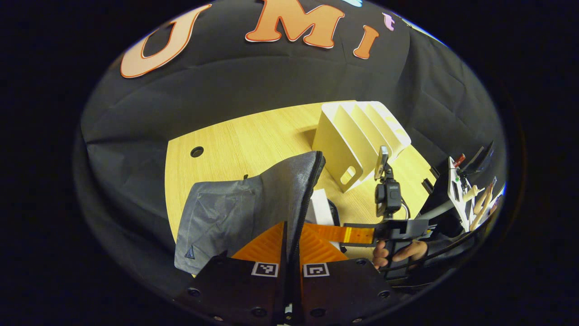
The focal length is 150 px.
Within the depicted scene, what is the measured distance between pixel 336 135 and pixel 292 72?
0.401 metres

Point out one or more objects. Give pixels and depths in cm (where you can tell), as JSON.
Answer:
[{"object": "grey fabric schoolbag", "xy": [235, 217], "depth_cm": 32.6}, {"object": "white book", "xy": [321, 206]}]

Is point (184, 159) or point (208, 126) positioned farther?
point (208, 126)

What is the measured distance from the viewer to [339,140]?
1.193 feet

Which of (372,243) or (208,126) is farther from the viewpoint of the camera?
(208,126)

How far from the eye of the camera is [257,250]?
86 mm

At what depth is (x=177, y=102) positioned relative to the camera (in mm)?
373

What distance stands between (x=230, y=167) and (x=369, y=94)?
105.4 centimetres

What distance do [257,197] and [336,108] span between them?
40.1cm

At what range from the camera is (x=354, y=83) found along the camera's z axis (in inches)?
26.36

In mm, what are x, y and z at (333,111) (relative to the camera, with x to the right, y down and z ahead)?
(149, -210, 436)

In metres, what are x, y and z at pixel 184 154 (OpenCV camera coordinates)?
(-0.420, -0.056, 0.472)

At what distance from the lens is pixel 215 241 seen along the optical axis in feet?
0.910

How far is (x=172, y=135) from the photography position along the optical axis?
491 millimetres

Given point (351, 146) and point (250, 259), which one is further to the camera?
point (351, 146)

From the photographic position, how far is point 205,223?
0.299 m

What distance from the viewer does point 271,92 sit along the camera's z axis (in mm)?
564

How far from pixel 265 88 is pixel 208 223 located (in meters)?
0.597
